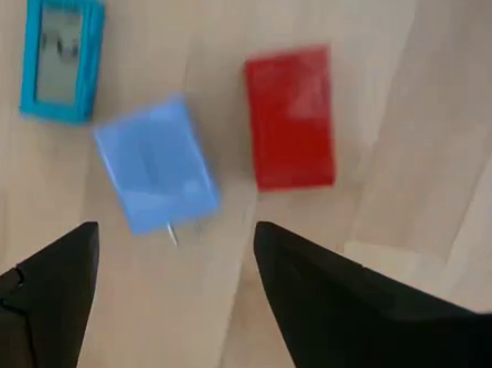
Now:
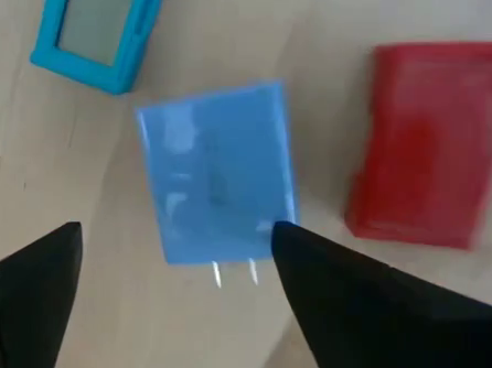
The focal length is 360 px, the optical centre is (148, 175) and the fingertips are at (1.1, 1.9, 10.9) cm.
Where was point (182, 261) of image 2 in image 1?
[144, 231]
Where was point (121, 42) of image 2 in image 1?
[77, 87]
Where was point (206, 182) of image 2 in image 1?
[146, 172]
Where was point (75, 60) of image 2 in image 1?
[48, 106]
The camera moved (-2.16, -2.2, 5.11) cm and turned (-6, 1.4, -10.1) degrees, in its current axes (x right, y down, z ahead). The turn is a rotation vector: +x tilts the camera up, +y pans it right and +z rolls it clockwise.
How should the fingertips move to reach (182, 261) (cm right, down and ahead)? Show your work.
In image 1: (144, 231)
Lens distortion: small
Without the rotation = (144, 231) rotated by (6, -1.4, 10.1) degrees = (129, 191)
Shift in y = 191 - 261 = -70 px
Pixels from centre = 191 - 175 = 16 px
Depth = (focal length * move down - pixels from centre * move ahead) / shift = (360 * (-2.2) - 16 * 5.11) / (-70) = (-792 - 81.76) / (-70) = -873.76 / (-70) = 12.5 cm
Right of the camera = (x - centre x) * depth / focal length = (182 - 148) * 12.5 / 360 = 1.2 cm
Down from the camera = (y - centre y) * depth / focal length = (261 - 175) * 12.5 / 360 = 3.0 cm
Offset = (right, down, depth) - fingertips = (1.2, 3.0, 12.5) - (1.1, 1.9, 10.9) = (0.1, 1.1, 1.6) cm
Between the fingers? maybe
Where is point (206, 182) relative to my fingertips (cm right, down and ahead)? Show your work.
In image 1: (146, 172)
Lens distortion: small
Without the rotation = (146, 172) rotated by (6, -1.4, 10.1) degrees = (141, 133)
Shift in x = 141 - 206 = -65 px
Pixels from centre = 141 - 148 = -7 px
Depth = (focal length * move right - pixels from centre * move ahead) / shift = (360 * (-2.16) - (-7) * 5.11) / (-65) = (-777.6 - (-35.77)) / (-65) = -741.83 / (-65) = 11.4 cm
Right of the camera = (x - centre x) * depth / focal length = (206 - 148) * 11.4 / 360 = 1.8 cm
Down from the camera = (y - centre y) * depth / focal length = (182 - 175) * 11.4 / 360 = 0.2 cm
Offset = (right, down, depth) - fingertips = (1.8, 0.2, 11.4) - (1.1, 1.9, 10.9) = (0.7, -1.7, 0.5) cm
Between the fingers? maybe
